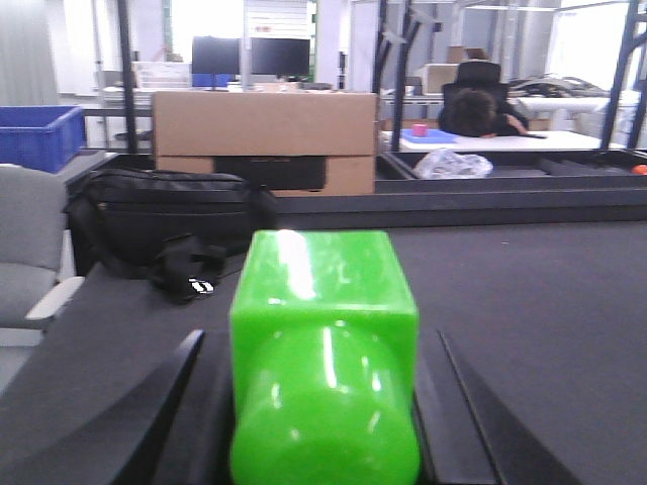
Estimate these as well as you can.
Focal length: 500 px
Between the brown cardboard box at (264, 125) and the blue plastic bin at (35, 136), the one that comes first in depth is the brown cardboard box.
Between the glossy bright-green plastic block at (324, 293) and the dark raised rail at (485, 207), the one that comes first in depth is the glossy bright-green plastic block.
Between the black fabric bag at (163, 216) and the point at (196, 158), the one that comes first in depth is the black fabric bag at (163, 216).
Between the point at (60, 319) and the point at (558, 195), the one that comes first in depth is the point at (60, 319).
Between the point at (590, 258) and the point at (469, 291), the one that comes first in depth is the point at (469, 291).
